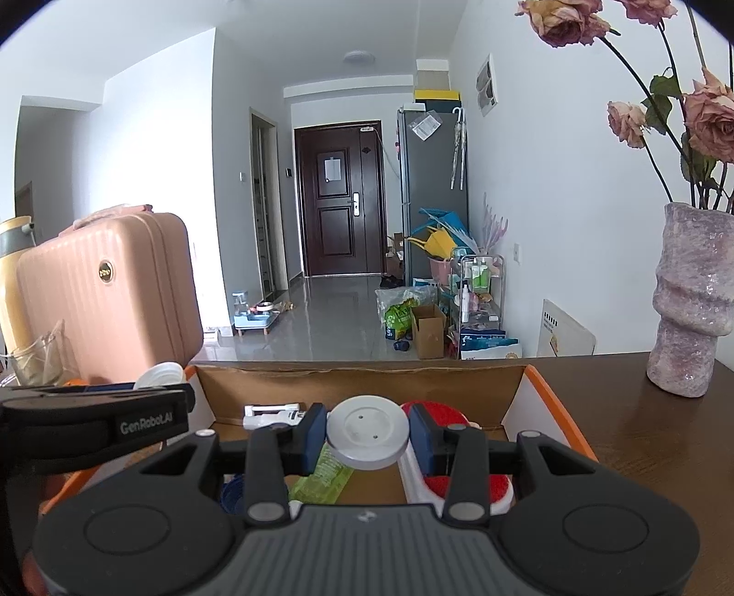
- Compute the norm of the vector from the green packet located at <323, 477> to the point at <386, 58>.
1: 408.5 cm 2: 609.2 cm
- 1: 408.5 cm
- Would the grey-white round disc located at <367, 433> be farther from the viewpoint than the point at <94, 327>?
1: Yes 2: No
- 2: No
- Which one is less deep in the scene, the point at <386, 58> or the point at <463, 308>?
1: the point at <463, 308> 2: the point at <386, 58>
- 1: the point at <463, 308>
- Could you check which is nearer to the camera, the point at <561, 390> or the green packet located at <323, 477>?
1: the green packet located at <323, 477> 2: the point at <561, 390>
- 1: the green packet located at <323, 477>
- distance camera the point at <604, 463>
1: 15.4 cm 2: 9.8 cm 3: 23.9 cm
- 3: 23.9 cm
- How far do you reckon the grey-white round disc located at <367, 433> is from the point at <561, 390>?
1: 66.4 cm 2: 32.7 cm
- 2: 32.7 cm
